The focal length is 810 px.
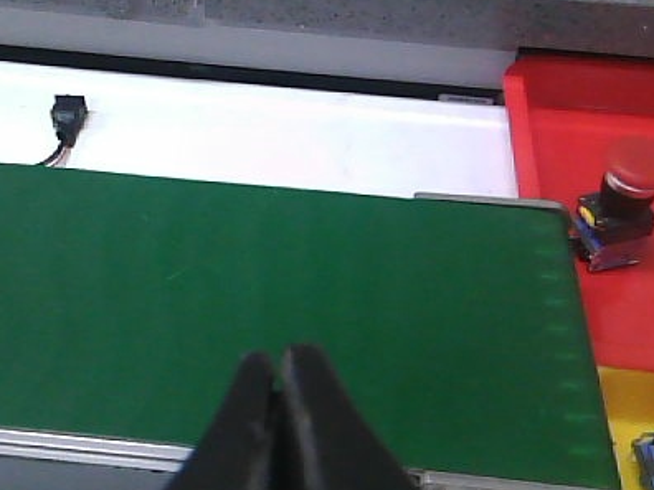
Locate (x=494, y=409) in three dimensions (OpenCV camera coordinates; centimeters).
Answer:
(6.8, 6.7, 34.6)

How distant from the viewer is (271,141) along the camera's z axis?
548 millimetres

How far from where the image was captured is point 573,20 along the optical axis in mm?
524

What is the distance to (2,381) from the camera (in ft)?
1.10

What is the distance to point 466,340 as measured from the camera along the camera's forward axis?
367 millimetres

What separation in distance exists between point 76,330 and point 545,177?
1.057ft

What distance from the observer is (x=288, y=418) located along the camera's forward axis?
0.10m

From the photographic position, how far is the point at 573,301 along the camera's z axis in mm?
388

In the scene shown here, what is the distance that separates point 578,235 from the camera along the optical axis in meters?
0.48

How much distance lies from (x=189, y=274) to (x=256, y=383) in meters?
0.28

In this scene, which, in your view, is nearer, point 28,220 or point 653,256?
point 28,220

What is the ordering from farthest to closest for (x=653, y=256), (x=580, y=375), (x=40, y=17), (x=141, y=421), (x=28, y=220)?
1. (x=40, y=17)
2. (x=653, y=256)
3. (x=28, y=220)
4. (x=580, y=375)
5. (x=141, y=421)

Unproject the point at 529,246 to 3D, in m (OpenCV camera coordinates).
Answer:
(0.098, 0.000, 0.405)

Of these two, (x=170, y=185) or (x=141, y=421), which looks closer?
(x=141, y=421)

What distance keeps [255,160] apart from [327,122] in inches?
2.52

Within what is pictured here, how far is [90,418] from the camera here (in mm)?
329

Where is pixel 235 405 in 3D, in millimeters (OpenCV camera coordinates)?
(-11, 19, 97)

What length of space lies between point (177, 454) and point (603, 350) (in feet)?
0.72

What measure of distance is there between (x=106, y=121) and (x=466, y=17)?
0.25 m

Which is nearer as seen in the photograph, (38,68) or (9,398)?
(9,398)

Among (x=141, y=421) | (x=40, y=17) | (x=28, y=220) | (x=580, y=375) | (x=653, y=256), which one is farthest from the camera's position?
(x=40, y=17)

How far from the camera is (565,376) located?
1.181ft

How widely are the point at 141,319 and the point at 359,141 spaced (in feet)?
0.79
